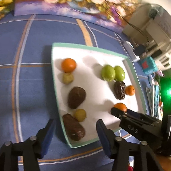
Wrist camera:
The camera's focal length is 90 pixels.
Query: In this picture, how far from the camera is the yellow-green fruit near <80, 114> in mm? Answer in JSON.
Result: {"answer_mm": 159}
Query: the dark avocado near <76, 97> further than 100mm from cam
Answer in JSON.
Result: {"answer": true}
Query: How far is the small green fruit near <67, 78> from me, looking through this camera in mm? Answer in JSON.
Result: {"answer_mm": 179}
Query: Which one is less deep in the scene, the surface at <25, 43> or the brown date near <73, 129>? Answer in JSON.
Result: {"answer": "brown date near <73, 129>"}
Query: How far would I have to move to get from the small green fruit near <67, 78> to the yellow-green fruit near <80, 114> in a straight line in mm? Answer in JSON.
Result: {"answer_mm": 75}
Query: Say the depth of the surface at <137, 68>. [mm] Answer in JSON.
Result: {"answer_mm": 387}
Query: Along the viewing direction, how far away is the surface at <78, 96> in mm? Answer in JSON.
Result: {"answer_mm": 163}
